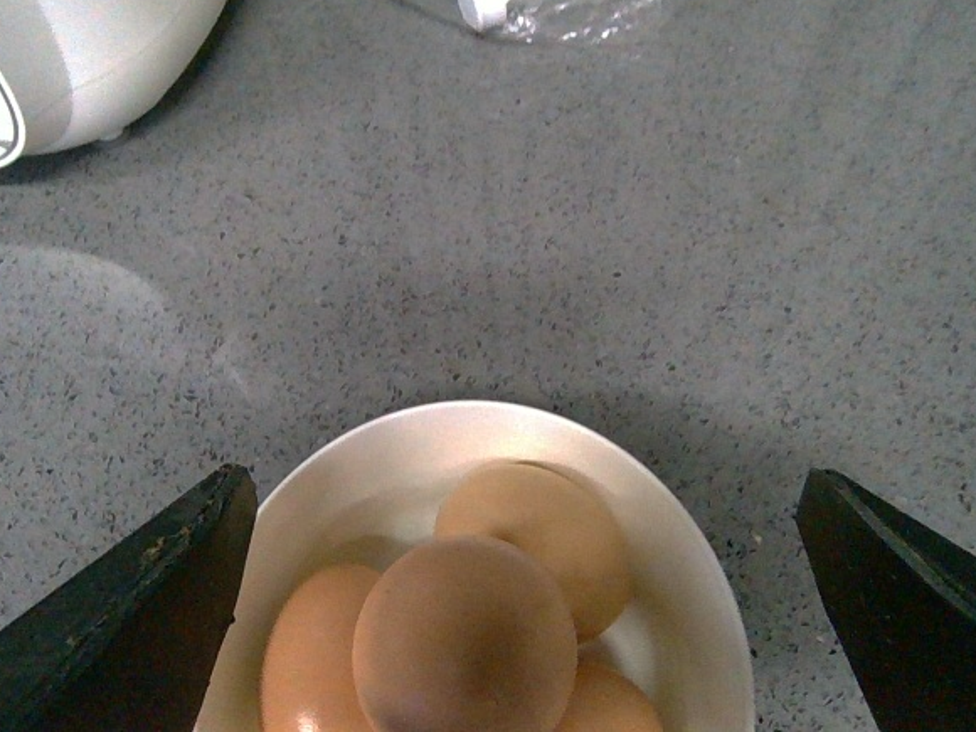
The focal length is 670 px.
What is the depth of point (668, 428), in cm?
21.8
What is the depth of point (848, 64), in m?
0.314
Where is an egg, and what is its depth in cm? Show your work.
Location: (465, 631)
Edge pixels: (355, 634), (574, 634)
Size in the image = 574 − 355 = 219 px
True size ≈ 3.9 cm
Depth = focal length × true size ÷ size in the image = 670 × 3.9 ÷ 219 = 11.9 cm
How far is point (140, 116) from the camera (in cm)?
30.6
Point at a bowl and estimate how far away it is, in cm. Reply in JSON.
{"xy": [364, 497], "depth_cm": 17.9}
